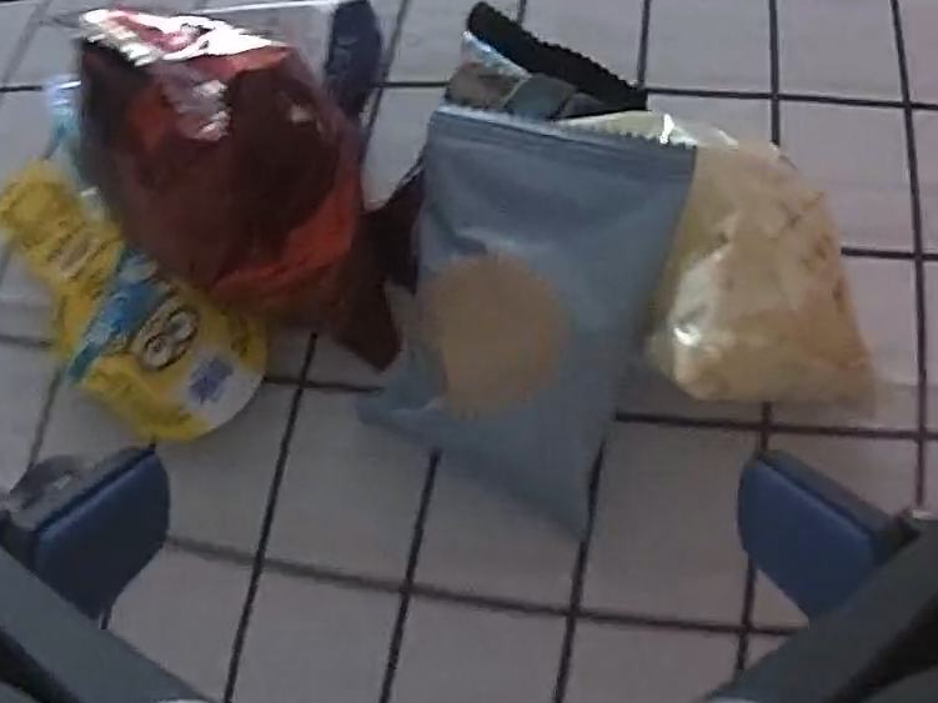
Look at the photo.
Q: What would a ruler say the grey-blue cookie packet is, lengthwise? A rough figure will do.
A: Roughly 8 cm.
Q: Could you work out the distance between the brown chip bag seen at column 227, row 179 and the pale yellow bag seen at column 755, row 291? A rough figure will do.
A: It comes to 11 cm.
